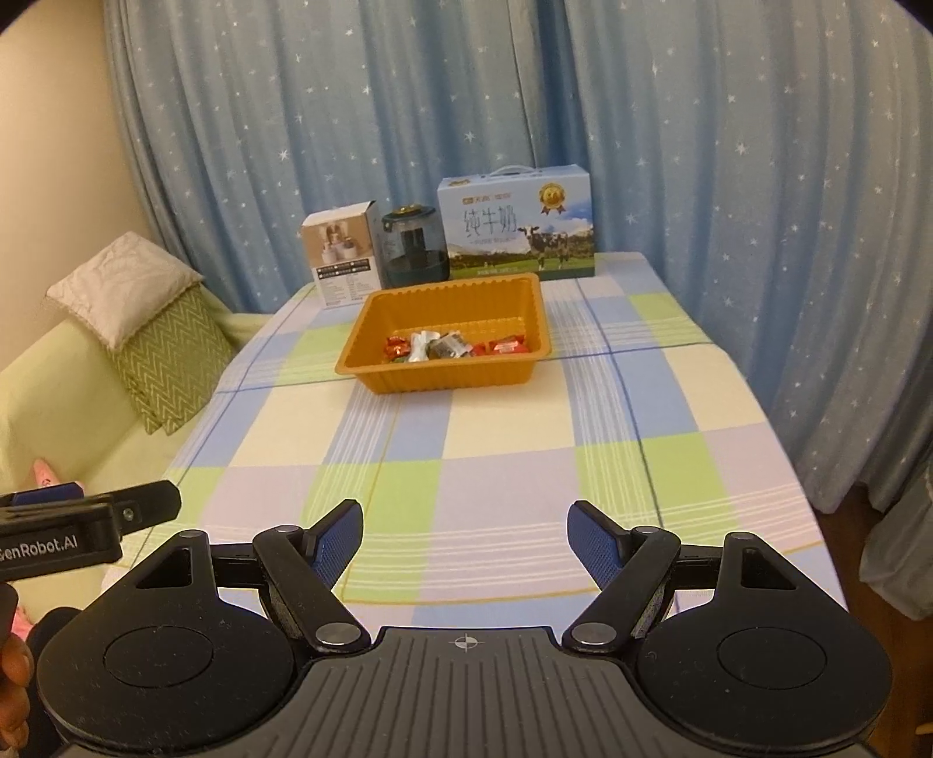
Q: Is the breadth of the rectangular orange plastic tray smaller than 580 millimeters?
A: Yes.
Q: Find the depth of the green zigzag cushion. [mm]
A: 1166 millimeters.
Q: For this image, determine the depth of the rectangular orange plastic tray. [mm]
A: 684 millimeters.
